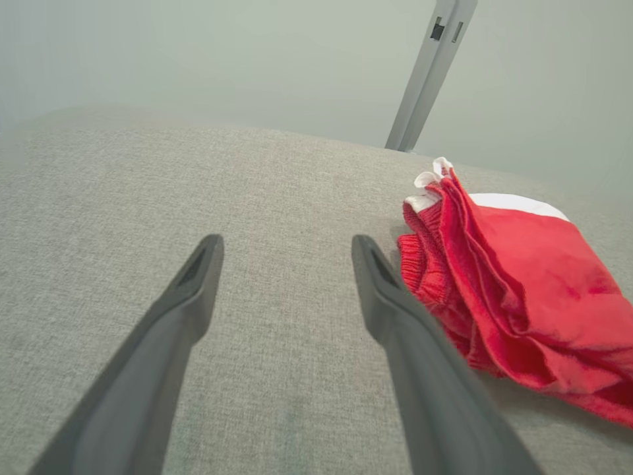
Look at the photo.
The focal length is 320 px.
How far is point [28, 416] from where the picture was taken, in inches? 4.8 inches
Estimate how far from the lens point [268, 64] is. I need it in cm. 58.9 centimeters
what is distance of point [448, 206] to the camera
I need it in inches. 8.1 inches
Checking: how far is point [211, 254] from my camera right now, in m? 0.096 meters
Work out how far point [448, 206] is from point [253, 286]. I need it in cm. 12.8 centimeters
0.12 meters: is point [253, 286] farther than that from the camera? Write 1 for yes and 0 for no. 1
